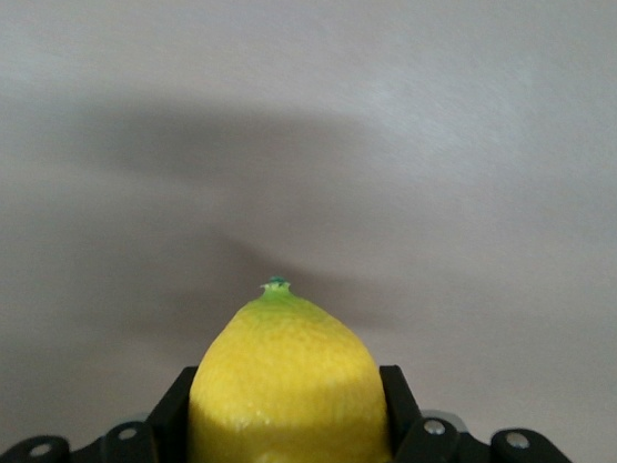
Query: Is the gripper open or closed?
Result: Closed around an object
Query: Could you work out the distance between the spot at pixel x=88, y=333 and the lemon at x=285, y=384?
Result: 15.6 cm.
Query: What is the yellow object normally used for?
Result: It is a lemon, normally used to flavor food and drinks.
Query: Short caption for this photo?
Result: Lemon held in a black gripper
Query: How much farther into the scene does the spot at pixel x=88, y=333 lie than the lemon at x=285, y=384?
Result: 11.1 cm.
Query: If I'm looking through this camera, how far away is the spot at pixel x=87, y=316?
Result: 22.4 cm.
